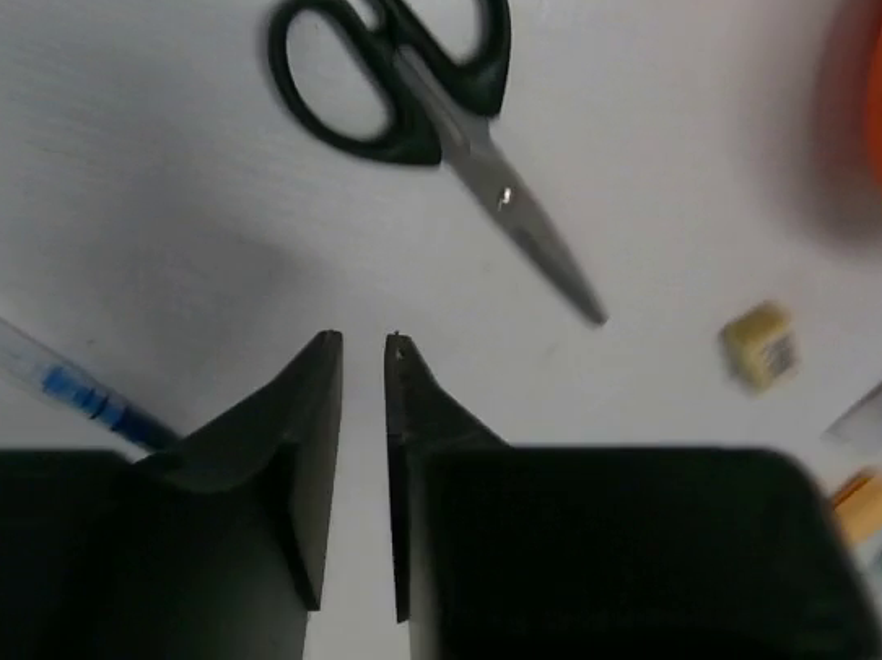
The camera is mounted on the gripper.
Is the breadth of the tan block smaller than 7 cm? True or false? True
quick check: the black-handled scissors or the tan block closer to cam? The black-handled scissors
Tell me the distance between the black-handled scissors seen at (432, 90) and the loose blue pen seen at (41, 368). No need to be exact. 15 cm
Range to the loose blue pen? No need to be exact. 20 cm
